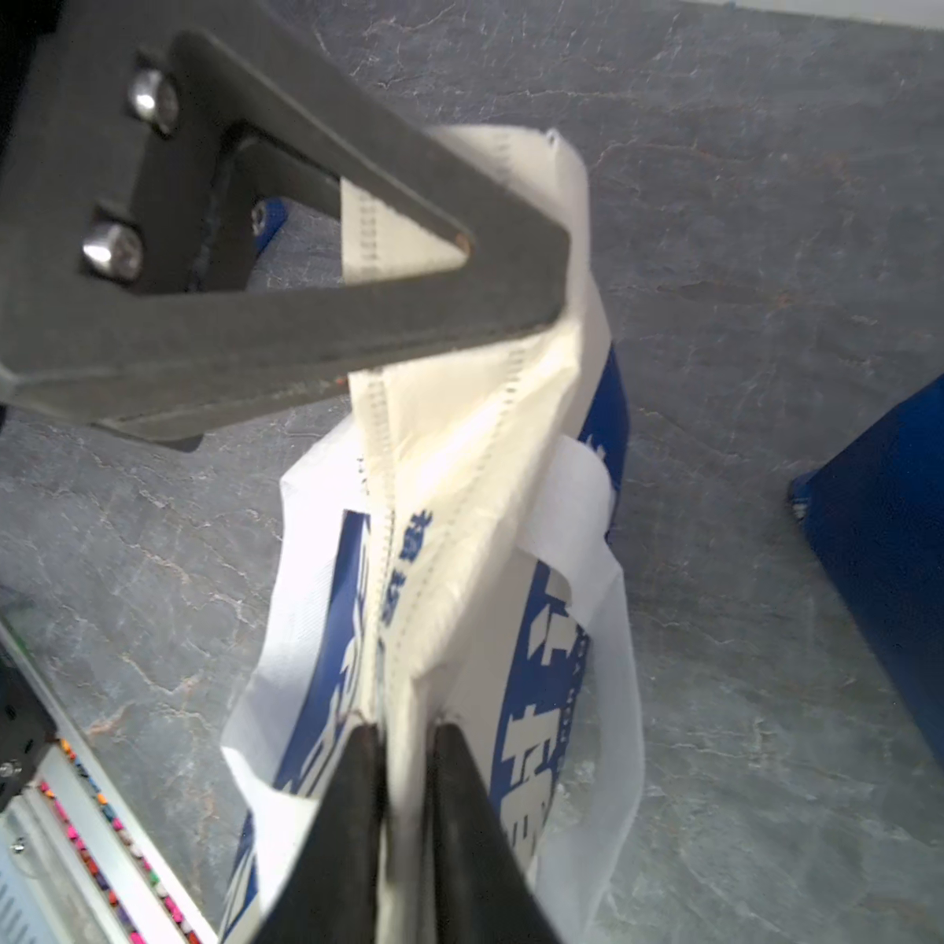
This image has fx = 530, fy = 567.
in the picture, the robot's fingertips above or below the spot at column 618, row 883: Above.
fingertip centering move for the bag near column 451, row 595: Right by 0.3 inches, up by 1.2 inches.
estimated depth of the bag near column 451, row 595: 3.5 inches.
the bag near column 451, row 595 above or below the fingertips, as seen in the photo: Above.
